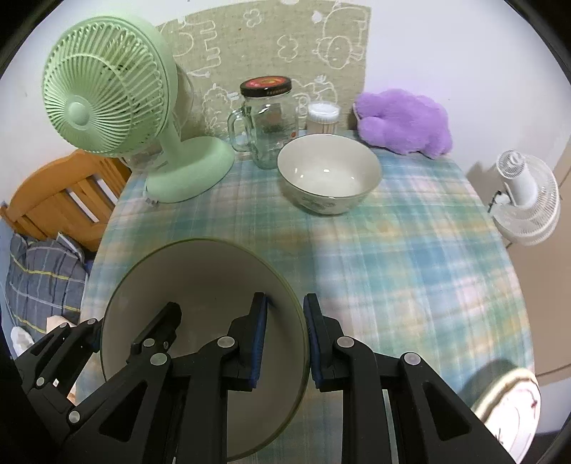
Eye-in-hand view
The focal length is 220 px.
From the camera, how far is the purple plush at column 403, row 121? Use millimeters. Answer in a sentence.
Measured from the camera, the purple plush at column 403, row 121 is 308mm away.
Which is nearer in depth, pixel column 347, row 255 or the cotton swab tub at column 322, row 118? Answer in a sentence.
The nearer to the camera, of pixel column 347, row 255 and the cotton swab tub at column 322, row 118, is pixel column 347, row 255.
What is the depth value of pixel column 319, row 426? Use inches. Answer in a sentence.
The estimated depth of pixel column 319, row 426 from the camera is 6.1in.
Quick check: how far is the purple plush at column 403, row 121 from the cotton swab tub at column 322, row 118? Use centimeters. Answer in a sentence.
The 3D distance between the purple plush at column 403, row 121 and the cotton swab tub at column 322, row 118 comes to 15.2cm.
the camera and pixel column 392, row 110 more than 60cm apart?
Nope.
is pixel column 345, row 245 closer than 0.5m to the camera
Yep.
